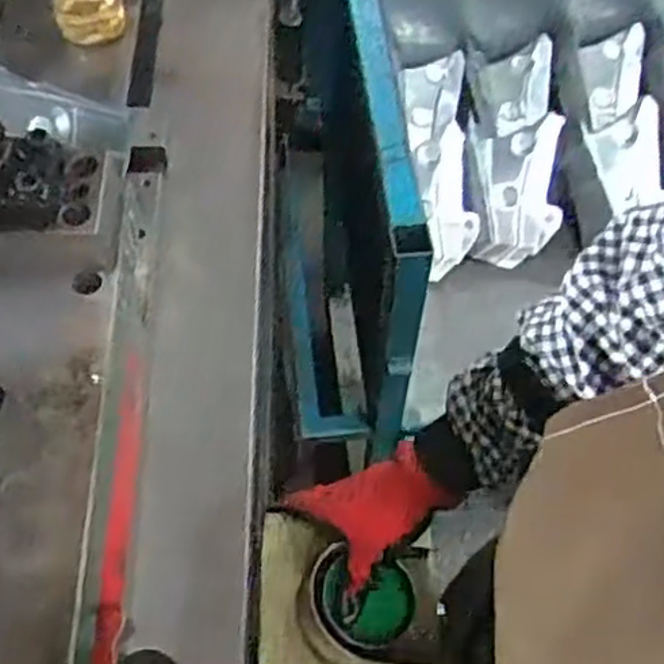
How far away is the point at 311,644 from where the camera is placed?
1.938ft

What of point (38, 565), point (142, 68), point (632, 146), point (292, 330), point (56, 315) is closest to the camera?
point (38, 565)

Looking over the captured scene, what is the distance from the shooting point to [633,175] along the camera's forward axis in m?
1.237

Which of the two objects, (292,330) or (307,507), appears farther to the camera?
(292,330)

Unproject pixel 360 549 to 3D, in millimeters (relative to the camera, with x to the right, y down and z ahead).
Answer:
(20, 150, 577)

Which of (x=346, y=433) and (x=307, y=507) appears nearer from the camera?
(x=307, y=507)

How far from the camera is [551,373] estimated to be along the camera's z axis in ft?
1.613

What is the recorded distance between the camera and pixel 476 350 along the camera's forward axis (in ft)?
3.908

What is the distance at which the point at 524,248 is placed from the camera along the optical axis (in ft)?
4.050

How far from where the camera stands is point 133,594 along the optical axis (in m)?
0.572

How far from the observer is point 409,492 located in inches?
22.72

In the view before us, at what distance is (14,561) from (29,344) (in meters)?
0.140

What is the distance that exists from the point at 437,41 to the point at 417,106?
111 mm

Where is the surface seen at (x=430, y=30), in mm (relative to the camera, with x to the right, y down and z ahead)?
(157, -479, 1343)

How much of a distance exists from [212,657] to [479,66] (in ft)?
3.560

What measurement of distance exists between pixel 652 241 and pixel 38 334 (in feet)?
1.211

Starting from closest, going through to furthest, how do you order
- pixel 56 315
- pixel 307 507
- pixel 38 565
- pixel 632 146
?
1. pixel 38 565
2. pixel 56 315
3. pixel 307 507
4. pixel 632 146

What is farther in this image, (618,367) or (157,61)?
(157,61)

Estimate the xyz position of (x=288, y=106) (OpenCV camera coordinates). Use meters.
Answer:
(-0.052, -0.273, 1.017)

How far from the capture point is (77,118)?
2.271 ft

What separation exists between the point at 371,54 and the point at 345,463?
51.8 centimetres

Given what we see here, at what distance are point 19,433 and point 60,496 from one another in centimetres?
4.8

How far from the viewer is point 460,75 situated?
136.9cm
